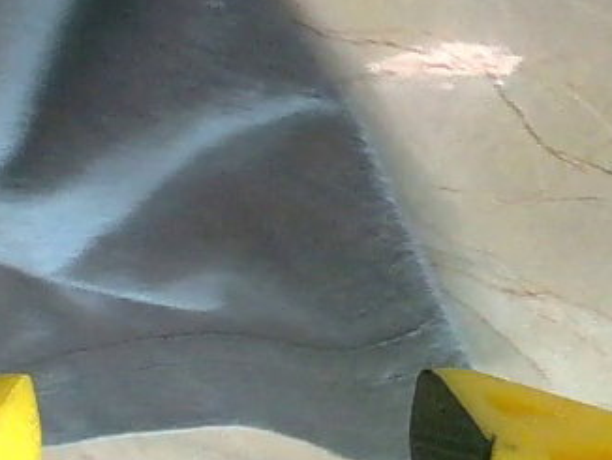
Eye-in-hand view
Measured sideways from the fingers, the position of the grey hem at x=241, y=376 is 0.4cm right.
